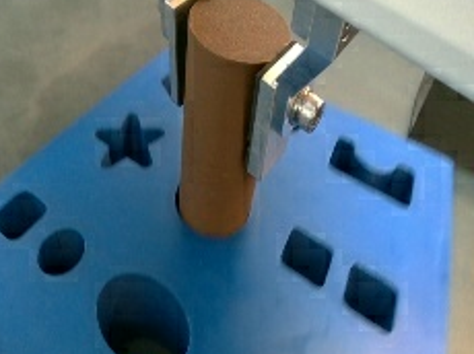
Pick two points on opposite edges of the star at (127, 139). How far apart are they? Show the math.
Actual span ≈ 3.9 cm
Endpoints: (99, 139), (157, 139)
Apparent span = 157 − 99 = 58 px
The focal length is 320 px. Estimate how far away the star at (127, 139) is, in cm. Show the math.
Depth = focal length × actual span ÷ apparent span = 320 × 3.9 ÷ 58 = 21.5 cm
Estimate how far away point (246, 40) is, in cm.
11.9
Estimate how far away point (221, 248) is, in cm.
16.6
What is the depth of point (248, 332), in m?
0.141
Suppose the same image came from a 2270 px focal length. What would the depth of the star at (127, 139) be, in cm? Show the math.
Depth = focal length × actual span ÷ apparent span = 2270 × 3.9 ÷ 58 = 152.6 cm
